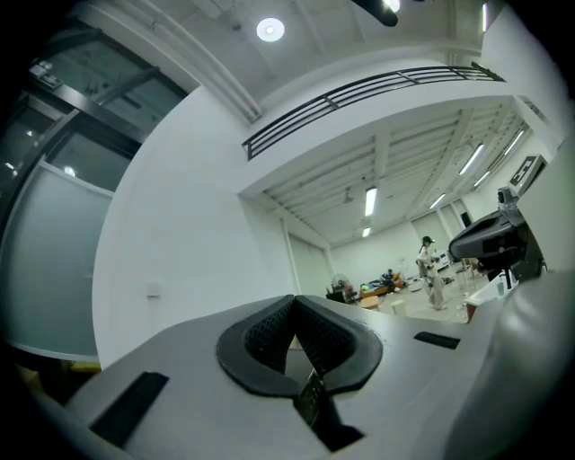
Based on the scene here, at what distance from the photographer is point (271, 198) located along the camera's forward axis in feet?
7.91

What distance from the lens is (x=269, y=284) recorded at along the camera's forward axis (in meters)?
1.65

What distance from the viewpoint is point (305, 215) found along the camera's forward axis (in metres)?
3.30

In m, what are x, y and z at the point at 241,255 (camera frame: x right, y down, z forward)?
(-0.540, 0.286, 1.413)

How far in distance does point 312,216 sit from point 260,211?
65.88 inches

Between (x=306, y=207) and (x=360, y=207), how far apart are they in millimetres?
1666

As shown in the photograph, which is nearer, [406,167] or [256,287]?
[256,287]

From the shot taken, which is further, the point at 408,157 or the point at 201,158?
the point at 408,157

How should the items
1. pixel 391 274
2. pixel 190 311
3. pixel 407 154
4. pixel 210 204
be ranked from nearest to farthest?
pixel 190 311, pixel 210 204, pixel 407 154, pixel 391 274

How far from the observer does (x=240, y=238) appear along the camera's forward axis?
4.917 ft

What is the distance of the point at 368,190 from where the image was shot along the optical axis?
214.0 cm

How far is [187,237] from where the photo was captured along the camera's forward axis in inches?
36.63

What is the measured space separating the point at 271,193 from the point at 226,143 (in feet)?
3.71

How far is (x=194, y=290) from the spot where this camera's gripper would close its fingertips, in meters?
1.09

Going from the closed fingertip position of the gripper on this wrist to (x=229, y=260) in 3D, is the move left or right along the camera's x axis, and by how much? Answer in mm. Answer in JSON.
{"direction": "left", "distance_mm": 608}

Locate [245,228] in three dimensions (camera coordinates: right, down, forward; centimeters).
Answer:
(-56.5, -0.9, 164.7)

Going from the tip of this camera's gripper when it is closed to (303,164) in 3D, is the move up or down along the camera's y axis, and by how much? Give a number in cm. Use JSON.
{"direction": "up", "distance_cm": 81.6}

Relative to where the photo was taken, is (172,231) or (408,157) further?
(408,157)

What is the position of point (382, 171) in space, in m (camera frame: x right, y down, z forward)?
(1.536, -0.982, 1.936)

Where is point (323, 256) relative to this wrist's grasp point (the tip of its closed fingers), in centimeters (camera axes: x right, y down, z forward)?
(142.3, 113.0, 563.9)

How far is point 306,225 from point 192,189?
3.06 metres

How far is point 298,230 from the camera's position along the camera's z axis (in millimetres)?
3419

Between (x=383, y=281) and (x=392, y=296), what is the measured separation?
0.97 meters

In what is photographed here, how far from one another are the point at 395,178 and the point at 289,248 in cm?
275.2

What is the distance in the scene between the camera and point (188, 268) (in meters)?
0.86

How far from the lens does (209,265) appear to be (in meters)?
1.03

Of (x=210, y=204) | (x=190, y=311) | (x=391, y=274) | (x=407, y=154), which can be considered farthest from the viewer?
(x=391, y=274)
